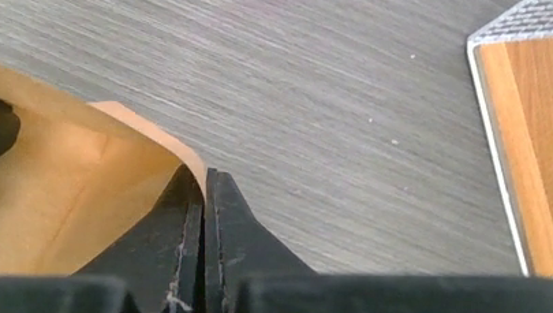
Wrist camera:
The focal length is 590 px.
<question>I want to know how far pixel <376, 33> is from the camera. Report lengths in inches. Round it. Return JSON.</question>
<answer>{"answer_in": 17}</answer>
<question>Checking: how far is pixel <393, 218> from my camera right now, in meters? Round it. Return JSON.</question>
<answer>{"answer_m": 0.40}</answer>
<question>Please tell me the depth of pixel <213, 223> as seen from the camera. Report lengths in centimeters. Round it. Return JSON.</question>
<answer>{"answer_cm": 10}</answer>
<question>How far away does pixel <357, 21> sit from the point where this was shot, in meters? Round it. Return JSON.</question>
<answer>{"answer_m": 0.42}</answer>
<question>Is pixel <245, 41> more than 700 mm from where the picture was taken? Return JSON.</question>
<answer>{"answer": false}</answer>
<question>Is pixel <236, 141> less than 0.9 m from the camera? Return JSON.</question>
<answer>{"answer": true}</answer>
